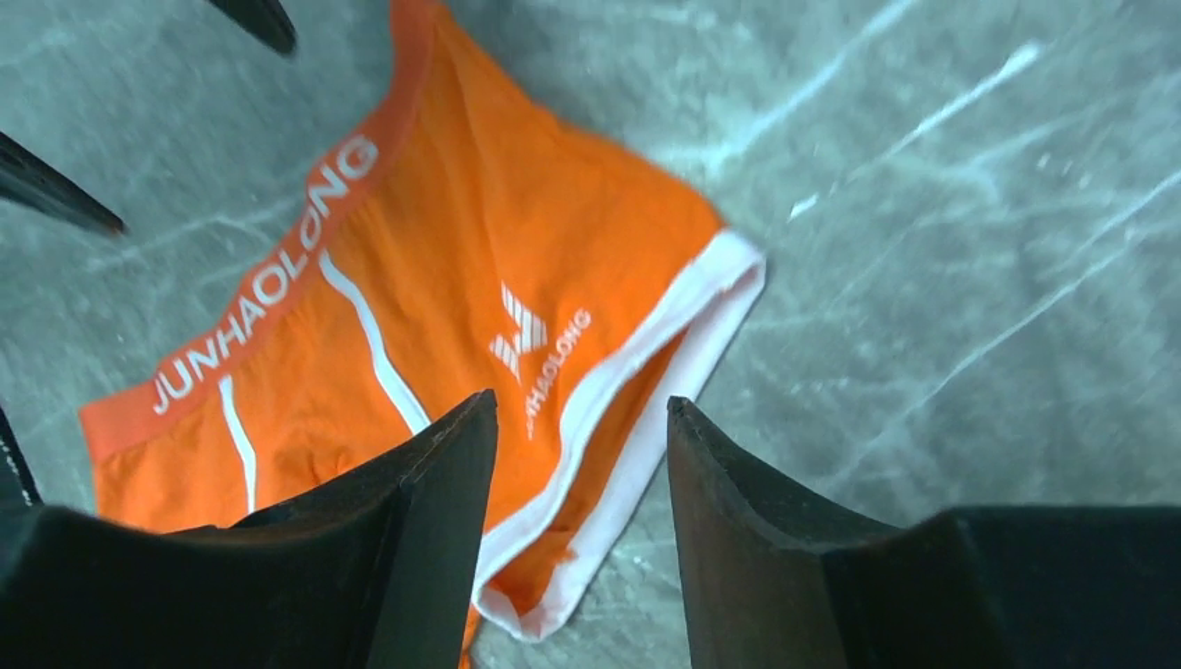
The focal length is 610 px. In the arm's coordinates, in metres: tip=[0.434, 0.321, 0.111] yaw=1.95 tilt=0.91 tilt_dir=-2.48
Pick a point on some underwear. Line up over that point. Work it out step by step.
Underwear: pixel (497, 258)
Going straight down, the gripper lands at: (665, 377)
Gap right in the image ≈ -0.064 m
Gap up in the image ≈ 0.046 m
Image right, in the arm's axes = (cos(yaw), sin(yaw)) = (cos(1.95), sin(1.95)) = (-0.370, 0.929)
Image up, in the arm's axes = (-sin(yaw), cos(yaw)) = (-0.929, -0.370)
Move = gap right × image right + gap up × image up = -0.064 × (-0.370, 0.929) + 0.046 × (-0.929, -0.370) = (-0.019, -0.076) m
New position = tip + move = (0.434, 0.321) + (-0.019, -0.076) = (0.415, 0.245) m
Length of the move = √((-0.019)² + (-0.076)²) = 0.078 m
Lined up before the move (within 0.02 m)? 0.078 ≥ 0.02, so no
